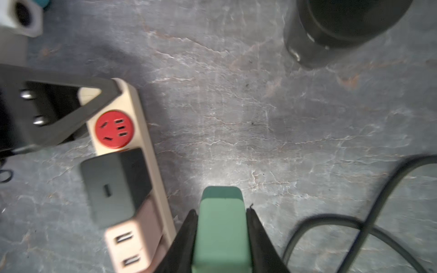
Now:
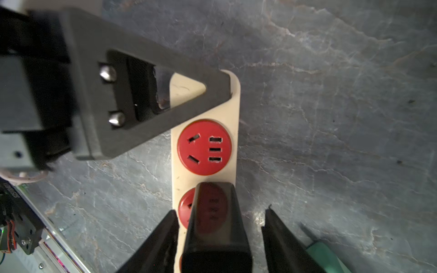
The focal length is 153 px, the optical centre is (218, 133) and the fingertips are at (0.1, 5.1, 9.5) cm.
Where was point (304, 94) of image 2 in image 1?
[189, 95]
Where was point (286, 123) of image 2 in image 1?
[184, 117]
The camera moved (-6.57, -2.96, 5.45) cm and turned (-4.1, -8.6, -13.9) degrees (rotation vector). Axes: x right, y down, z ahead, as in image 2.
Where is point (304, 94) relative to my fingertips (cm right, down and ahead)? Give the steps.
Match in image 1: (189, 95)
Lens distortion: small
Corrected for the turn = (189, 95) rotated by (4.1, 8.6, 13.9) degrees = (223, 81)
Disparity in x = 223 - 304 = -81 px
Pixels from centre = 223 - 218 = 5 px
Depth = (focal length * move right - pixels from centre * move ahead) / disparity = (153 * (-6.57) - 5 * 5.45) / (-81) = (-1005.21 - 27.25) / (-81) = -1032.46 / (-81) = 12.7 cm
Right of the camera ≈ 7.0 cm
Down from the camera ≈ -3.0 cm
Offset = (right, down, depth) - fingertips = (7.0, -3.0, 12.7) - (0.1, 5.1, 9.5) = (6.9, -8.1, 3.2) cm
Between the fingers? no
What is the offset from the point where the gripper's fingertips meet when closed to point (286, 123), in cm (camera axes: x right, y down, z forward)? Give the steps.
Match in image 1: (184, 117)
Lens distortion: small
Corrected for the turn = (184, 117) rotated by (4.1, 8.6, 13.9) degrees = (213, 101)
Disparity in x = 213 - 286 = -73 px
Pixels from centre = 213 - 218 = -5 px
Depth = (focal length * move right - pixels from centre * move ahead) / disparity = (153 * (-6.57) - (-5) * 5.45) / (-73) = (-1005.21 - (-27.25)) / (-73) = -977.96 / (-73) = 13.4 cm
Right of the camera = (x - centre x) * depth / focal length = (286 - 218) * 13.4 / 153 = 6.0 cm
Down from the camera = (y - centre y) * depth / focal length = (123 - 133) * 13.4 / 153 = -0.9 cm
Offset = (right, down, depth) - fingertips = (6.0, -0.9, 13.4) - (0.1, 5.1, 9.5) = (5.9, -6.0, 3.9) cm
Between the fingers? no
